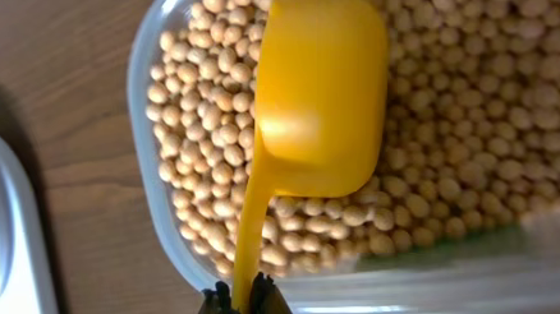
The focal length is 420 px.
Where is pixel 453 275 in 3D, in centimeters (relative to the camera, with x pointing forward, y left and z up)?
(11.2, -4.4, -3.1)

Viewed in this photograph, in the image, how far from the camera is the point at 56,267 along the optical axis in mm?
264

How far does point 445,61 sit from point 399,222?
0.052 meters

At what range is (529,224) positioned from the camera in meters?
0.132

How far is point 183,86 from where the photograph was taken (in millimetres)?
142

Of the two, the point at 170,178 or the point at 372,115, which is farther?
the point at 170,178

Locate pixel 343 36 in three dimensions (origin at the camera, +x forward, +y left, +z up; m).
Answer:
(0.114, -0.016, 0.032)

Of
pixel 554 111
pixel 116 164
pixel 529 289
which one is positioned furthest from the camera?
pixel 116 164

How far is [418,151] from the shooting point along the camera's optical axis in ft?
0.446

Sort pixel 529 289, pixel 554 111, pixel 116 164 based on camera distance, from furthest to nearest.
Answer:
pixel 116 164, pixel 554 111, pixel 529 289

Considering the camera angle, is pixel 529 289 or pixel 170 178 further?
pixel 170 178

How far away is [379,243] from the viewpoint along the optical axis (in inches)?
5.05

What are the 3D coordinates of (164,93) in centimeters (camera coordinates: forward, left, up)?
(14.1, 4.0, 2.2)

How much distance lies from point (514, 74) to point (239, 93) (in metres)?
0.083

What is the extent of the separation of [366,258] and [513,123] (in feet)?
0.199

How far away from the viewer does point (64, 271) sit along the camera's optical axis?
26.1 cm

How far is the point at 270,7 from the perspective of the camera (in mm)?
122

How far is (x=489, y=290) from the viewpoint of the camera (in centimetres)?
10.9

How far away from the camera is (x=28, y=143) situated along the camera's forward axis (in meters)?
0.272

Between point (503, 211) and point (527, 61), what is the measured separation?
0.045 meters

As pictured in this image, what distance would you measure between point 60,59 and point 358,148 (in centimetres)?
22.7
